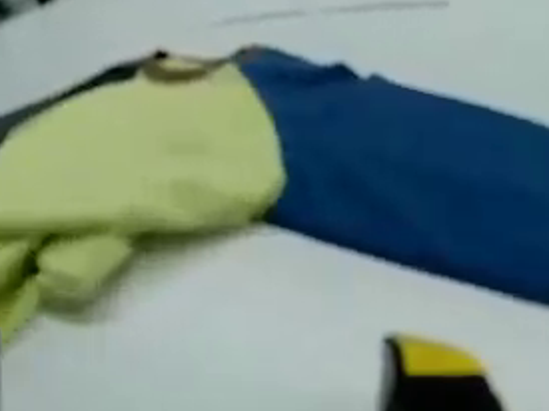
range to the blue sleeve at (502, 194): 18.9 centimeters
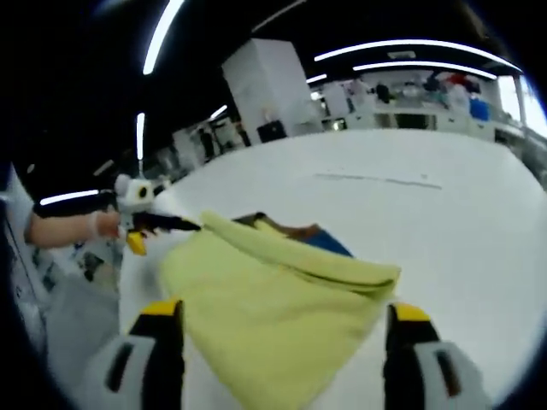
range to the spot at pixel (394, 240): 19.2 centimeters
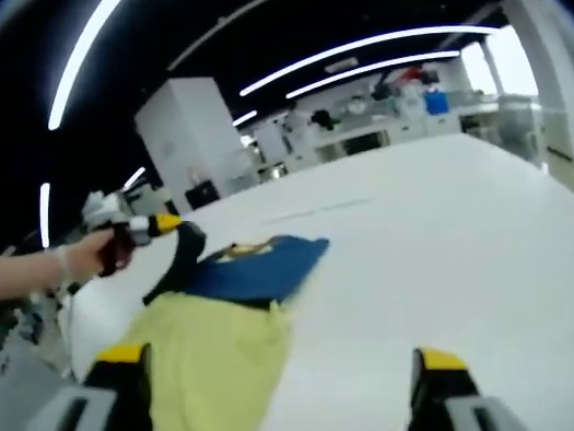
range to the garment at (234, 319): 27.0 centimeters
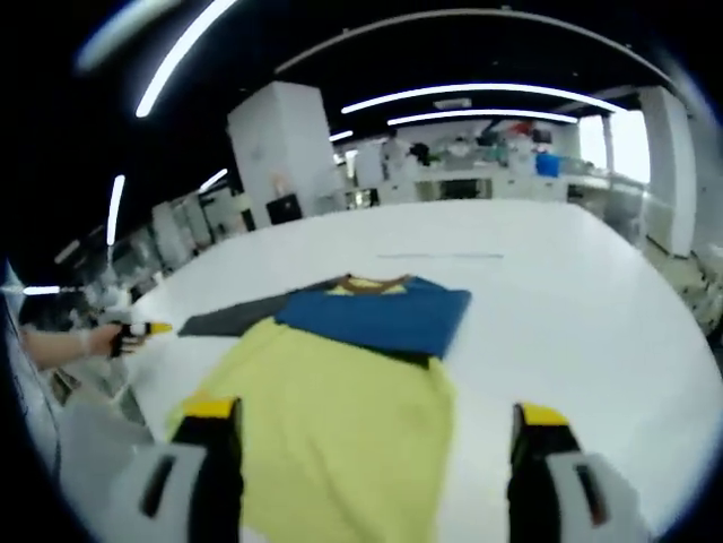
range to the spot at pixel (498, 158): 458.5 centimeters
